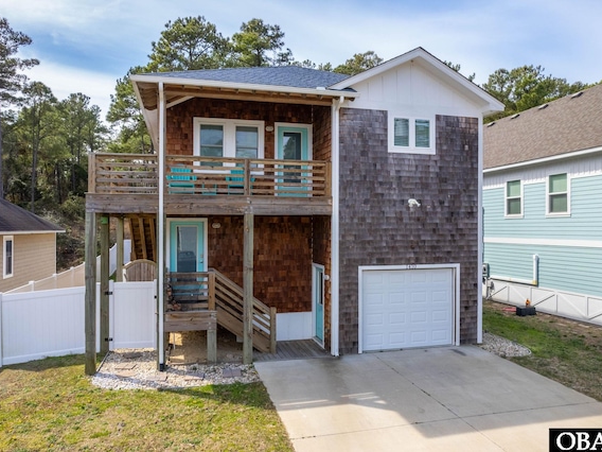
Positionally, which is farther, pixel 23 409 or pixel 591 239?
pixel 591 239

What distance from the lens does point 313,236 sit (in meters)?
10.5

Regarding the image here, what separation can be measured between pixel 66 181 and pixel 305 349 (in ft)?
129

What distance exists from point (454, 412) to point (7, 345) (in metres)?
8.78

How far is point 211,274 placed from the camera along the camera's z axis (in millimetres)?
8648

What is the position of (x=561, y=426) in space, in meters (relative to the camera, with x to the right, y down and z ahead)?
(3.79, 2.92, 5.90)

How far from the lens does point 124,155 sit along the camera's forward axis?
8.00m

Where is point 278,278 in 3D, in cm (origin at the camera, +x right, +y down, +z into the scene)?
(-60, 137, 1032)

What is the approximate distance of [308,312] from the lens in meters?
10.5

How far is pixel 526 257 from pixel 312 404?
1196 centimetres

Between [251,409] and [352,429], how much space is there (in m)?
1.62

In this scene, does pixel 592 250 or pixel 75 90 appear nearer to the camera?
pixel 592 250

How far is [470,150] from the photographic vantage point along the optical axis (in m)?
10.0

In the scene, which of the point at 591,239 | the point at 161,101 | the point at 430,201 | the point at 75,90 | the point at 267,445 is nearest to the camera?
the point at 267,445

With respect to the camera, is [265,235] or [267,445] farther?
[265,235]

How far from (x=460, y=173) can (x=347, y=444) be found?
23.3ft

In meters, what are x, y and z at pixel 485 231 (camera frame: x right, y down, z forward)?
(7.81, 0.25, 17.01)

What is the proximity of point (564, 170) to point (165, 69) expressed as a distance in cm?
2443

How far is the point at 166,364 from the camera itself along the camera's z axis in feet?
27.0

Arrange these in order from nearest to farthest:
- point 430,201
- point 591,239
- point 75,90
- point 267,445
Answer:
point 267,445, point 430,201, point 591,239, point 75,90

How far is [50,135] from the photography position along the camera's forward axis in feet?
114

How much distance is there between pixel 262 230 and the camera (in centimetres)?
1022

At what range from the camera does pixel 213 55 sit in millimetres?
28279
